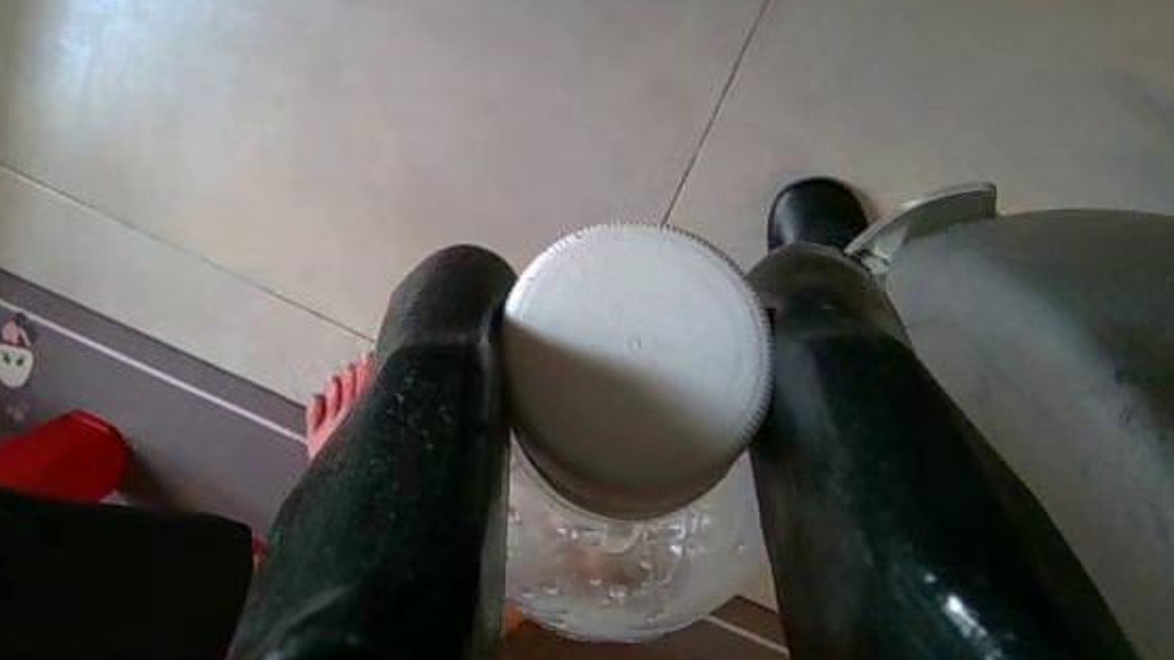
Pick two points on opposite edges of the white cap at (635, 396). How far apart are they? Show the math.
Real size: about 2.8 cm
Endpoints: (635, 225), (635, 517)
Size in pixels = 517 - 225 = 292 px
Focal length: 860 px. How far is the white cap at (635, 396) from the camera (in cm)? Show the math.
Distance from the camera = focal length * real size / size in pixels = 860 * 2.8 / 292 = 8.2 cm
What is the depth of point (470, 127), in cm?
65.0
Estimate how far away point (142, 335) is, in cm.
75.4
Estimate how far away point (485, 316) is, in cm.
8.1
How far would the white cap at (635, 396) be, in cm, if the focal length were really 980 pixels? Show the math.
Distance from the camera = focal length * real size / size in pixels = 980 * 2.8 / 292 = 9.4 cm
